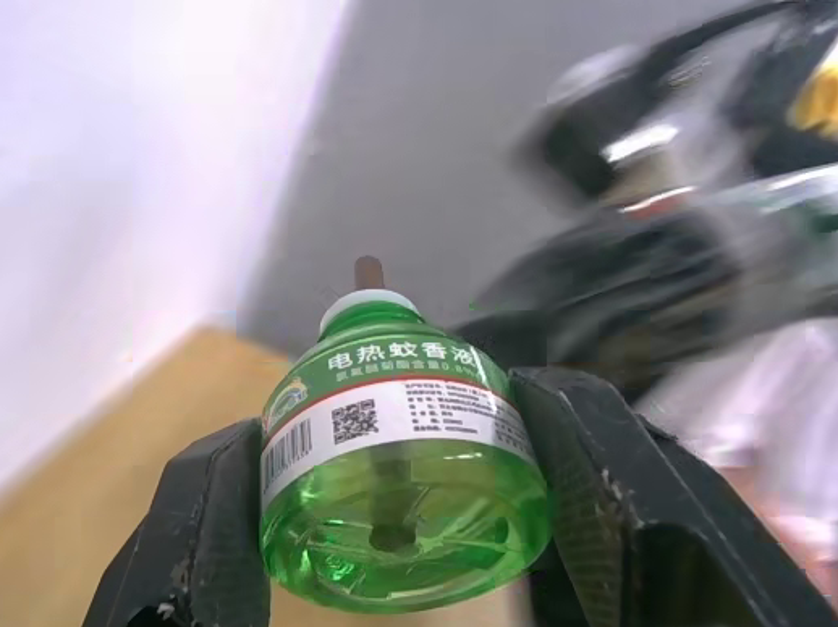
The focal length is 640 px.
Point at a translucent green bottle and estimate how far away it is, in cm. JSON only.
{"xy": [406, 501], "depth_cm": 8.4}
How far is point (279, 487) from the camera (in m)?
0.085
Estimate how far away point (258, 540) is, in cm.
8.9
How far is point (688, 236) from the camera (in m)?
0.194
